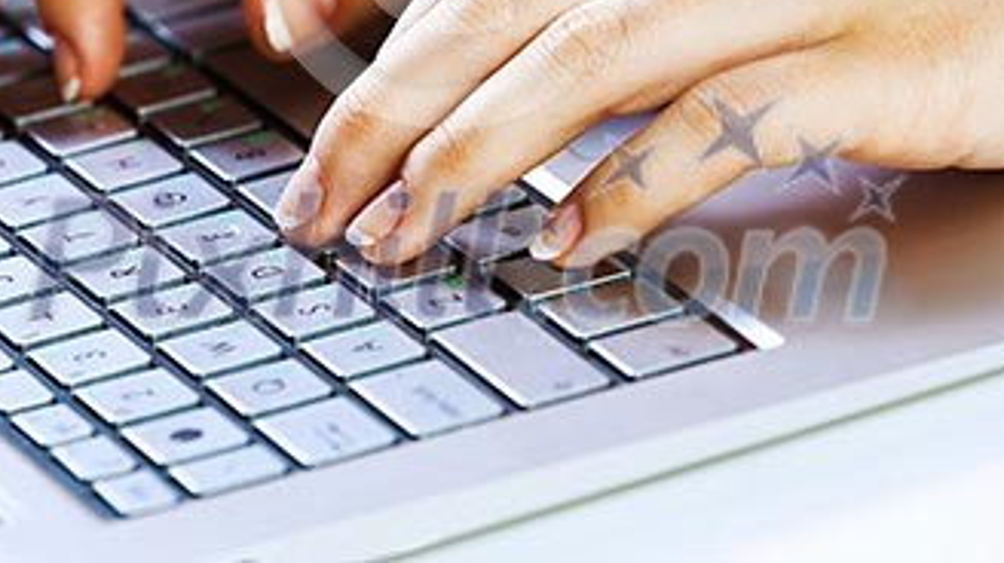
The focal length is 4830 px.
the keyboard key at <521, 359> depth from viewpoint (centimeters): 67.7
